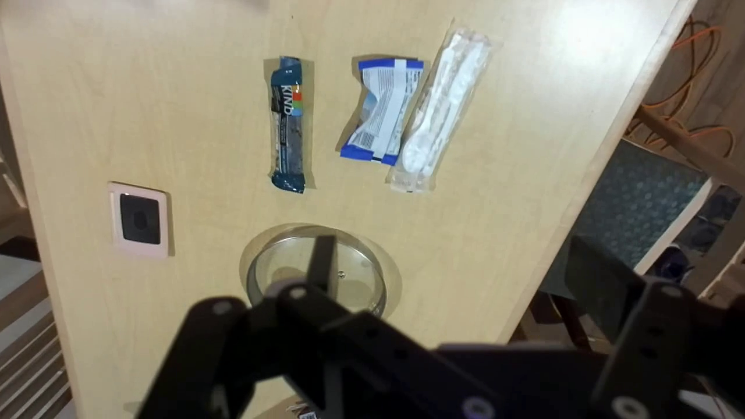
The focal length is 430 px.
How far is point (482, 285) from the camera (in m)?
0.641
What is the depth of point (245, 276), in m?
0.658
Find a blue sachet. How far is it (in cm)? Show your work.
Location: (385, 108)
Opposite edges: (372, 161), (392, 57)
Apparent size = √((392 - 372)² + (161 - 57)²) = 106 px
Actual size ≈ 12.7 cm
Distance from the camera = focal length · actual size / apparent size = 430 · 12.7 / 106 = 51.5 cm
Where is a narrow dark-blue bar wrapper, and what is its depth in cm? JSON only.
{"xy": [287, 127], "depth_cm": 50.8}
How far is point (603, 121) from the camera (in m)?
0.504
